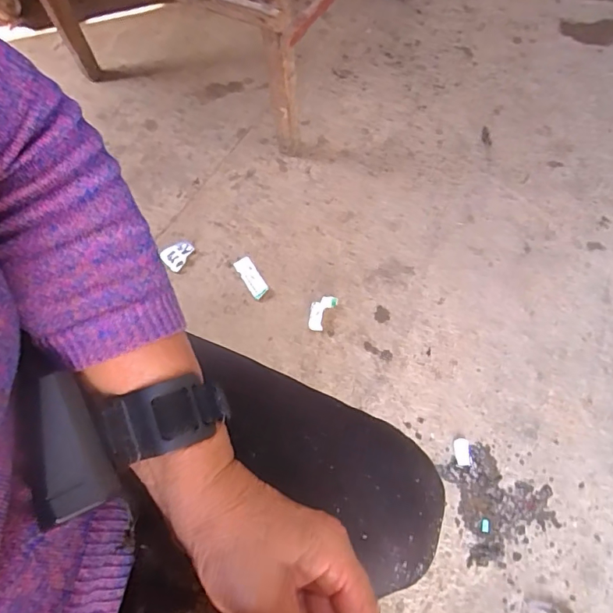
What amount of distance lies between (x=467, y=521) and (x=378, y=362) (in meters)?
0.263

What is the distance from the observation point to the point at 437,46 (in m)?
1.080

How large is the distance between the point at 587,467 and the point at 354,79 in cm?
88.4

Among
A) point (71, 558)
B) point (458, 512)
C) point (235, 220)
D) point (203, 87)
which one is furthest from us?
point (203, 87)

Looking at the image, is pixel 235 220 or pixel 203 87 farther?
pixel 203 87

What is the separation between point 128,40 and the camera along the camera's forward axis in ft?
3.825

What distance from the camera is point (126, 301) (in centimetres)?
24.5

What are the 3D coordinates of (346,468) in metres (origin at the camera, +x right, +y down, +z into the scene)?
(0.026, 0.106, 0.308)

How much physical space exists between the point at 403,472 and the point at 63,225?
0.249 meters

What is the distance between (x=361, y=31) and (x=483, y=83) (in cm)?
31.0

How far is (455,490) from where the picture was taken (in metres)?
0.679

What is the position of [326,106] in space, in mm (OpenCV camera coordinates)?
(43, -428, 1021)

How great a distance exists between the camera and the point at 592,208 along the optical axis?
854 mm

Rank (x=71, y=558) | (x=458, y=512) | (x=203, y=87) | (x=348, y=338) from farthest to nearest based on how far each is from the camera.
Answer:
1. (x=203, y=87)
2. (x=348, y=338)
3. (x=458, y=512)
4. (x=71, y=558)

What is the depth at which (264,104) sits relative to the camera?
102.8 centimetres

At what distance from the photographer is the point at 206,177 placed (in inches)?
37.69

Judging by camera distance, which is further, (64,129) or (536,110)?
(536,110)

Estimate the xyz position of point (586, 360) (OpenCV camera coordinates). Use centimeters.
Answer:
(44.5, 8.6, 73.7)

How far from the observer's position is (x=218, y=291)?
83.8 centimetres

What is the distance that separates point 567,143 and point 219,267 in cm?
71.1

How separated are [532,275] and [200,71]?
843mm

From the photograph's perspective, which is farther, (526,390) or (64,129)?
(526,390)

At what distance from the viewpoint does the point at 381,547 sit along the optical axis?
0.296 meters
